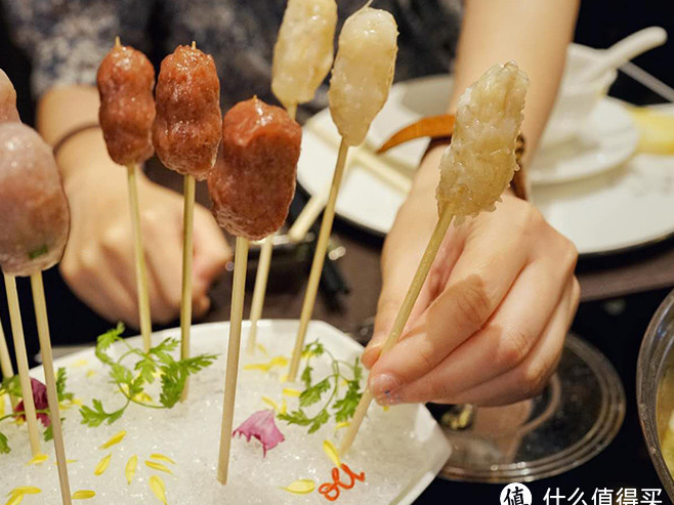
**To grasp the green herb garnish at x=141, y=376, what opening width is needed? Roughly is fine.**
4 centimeters

